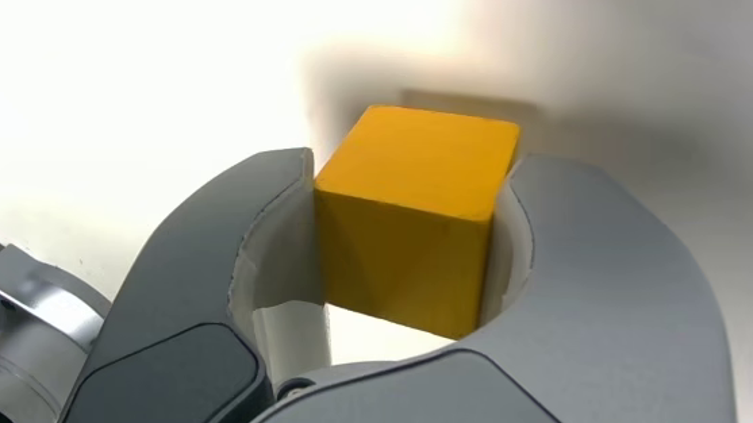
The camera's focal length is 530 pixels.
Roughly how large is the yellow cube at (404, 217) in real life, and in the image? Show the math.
True size ≈ 5.0 cm
Edges: (382, 317), (428, 111)
Apparent size = √((428 − 382)² + (317 − 111)²) = 211 px
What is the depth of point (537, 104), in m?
0.146
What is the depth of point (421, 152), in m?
0.115
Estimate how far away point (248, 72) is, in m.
0.179
